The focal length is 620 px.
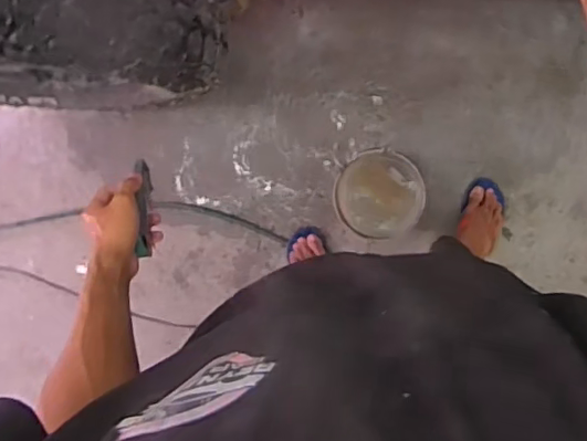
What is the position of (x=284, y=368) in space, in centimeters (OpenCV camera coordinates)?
(-0.4, 7.5, 32.3)

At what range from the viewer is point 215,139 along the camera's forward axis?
64.81 inches

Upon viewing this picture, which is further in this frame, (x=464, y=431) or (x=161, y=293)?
(x=161, y=293)

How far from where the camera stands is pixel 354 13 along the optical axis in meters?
1.541

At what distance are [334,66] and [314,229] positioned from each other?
16.48 inches

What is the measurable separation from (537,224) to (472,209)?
175mm

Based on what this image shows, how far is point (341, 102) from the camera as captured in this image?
1.541m

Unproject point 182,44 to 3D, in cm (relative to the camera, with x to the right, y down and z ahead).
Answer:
(-18.1, -29.3, 106.2)

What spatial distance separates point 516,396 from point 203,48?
3.119ft

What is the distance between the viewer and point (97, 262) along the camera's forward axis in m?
0.705

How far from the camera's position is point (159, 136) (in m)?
1.631

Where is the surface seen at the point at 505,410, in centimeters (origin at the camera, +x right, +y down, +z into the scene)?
(9.3, 8.4, 26.8)

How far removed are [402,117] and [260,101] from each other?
1.209ft

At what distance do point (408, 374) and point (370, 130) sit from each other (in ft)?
4.211

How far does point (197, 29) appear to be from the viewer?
3.567 feet

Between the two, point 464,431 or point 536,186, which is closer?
point 464,431

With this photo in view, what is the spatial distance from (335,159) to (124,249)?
889 millimetres

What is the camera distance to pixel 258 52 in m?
1.605

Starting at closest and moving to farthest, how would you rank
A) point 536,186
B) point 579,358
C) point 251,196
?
1. point 579,358
2. point 536,186
3. point 251,196

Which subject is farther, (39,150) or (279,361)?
(39,150)

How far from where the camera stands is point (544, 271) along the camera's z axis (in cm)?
150.1

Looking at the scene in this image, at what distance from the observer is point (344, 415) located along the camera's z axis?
0.906 ft

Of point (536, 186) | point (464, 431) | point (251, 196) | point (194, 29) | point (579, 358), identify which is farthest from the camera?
point (251, 196)
